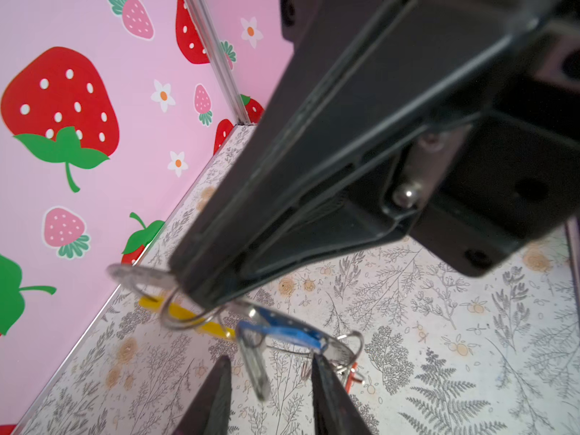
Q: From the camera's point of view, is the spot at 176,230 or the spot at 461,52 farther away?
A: The spot at 176,230
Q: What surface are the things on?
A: They are on a pale surface printed with flowers and leafy sprigs.
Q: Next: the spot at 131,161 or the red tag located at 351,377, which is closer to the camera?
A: The red tag located at 351,377
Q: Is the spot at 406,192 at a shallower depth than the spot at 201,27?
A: Yes
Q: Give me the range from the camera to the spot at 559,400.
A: 27.0 cm
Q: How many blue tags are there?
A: One.
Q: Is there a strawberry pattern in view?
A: Yes, there is.
